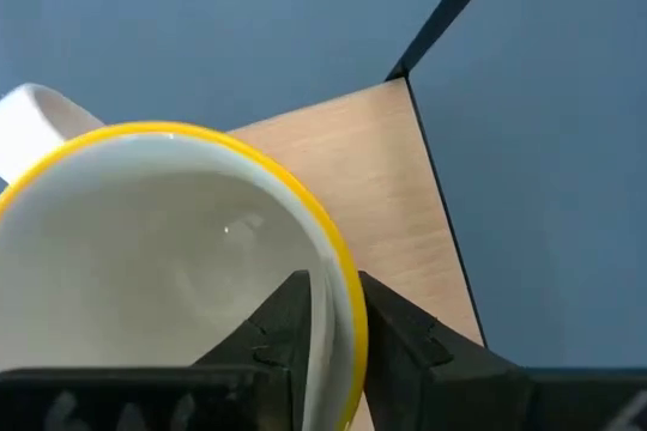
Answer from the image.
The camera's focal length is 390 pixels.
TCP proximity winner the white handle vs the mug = mug
